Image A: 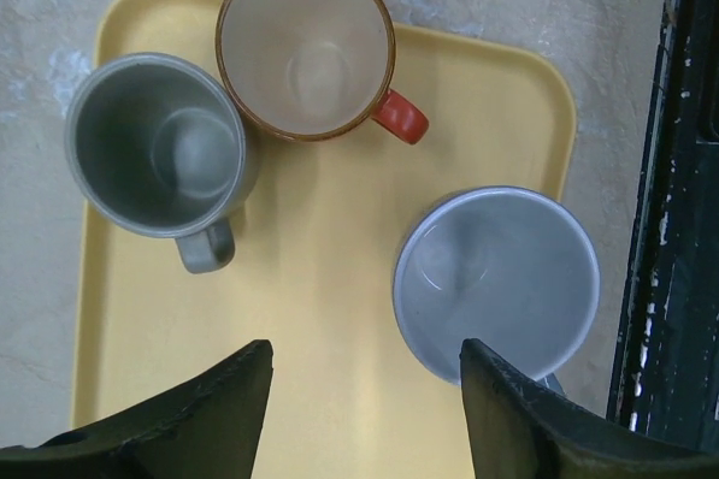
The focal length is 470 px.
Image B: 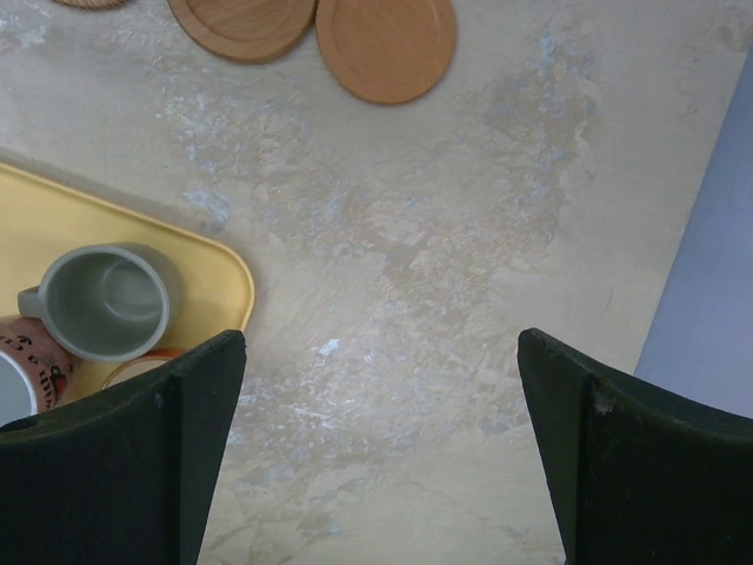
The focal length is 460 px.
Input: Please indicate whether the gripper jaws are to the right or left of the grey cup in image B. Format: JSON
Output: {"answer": "right"}
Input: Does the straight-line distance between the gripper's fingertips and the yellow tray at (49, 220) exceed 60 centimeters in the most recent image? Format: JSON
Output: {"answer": false}
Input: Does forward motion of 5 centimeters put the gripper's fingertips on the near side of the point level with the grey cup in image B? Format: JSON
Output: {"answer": true}
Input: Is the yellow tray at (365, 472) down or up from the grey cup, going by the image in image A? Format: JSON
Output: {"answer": "down"}
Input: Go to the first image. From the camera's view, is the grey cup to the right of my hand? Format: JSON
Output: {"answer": false}
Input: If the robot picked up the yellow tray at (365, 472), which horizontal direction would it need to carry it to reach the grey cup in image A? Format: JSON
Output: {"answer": "left"}
